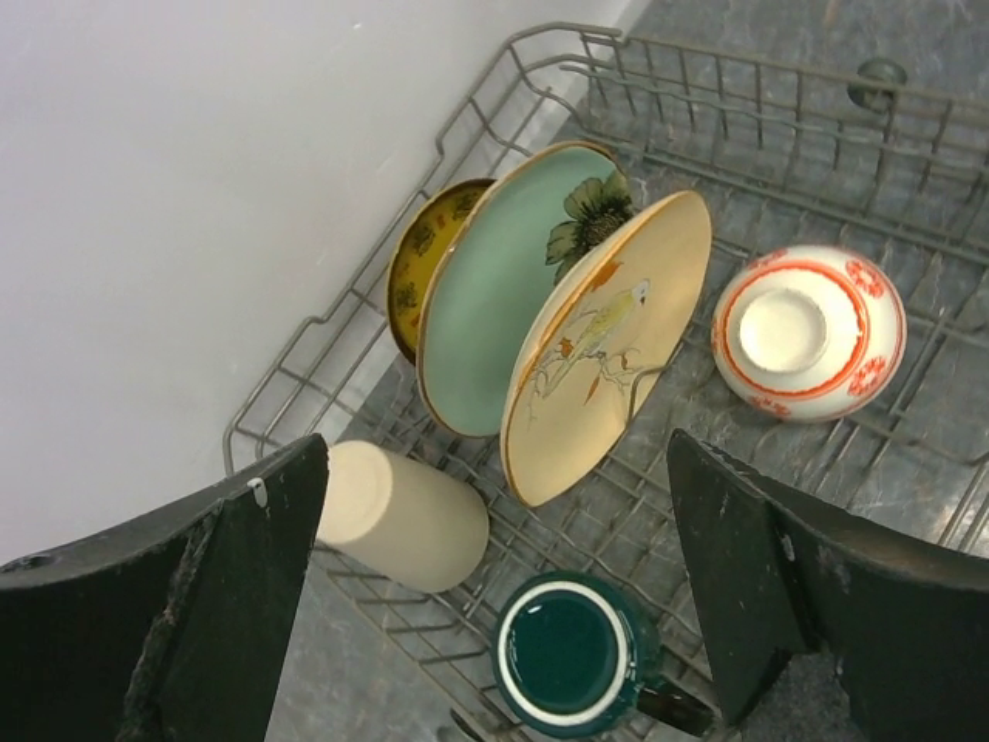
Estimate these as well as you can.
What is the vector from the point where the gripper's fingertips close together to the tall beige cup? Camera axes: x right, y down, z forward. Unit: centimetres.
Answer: (-5.7, 6.1, 19.5)
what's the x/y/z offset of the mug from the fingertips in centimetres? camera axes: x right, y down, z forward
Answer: (3.6, 12.7, 16.6)
